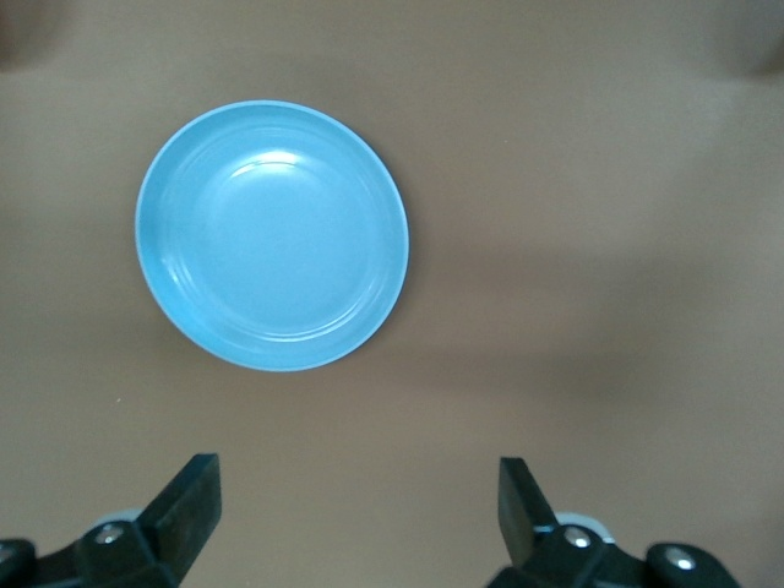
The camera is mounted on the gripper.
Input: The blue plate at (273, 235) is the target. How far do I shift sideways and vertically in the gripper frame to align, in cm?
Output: You'd move 8.0 cm left and 8.2 cm up.
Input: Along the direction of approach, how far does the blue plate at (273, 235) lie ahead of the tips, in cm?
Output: 21.2 cm.
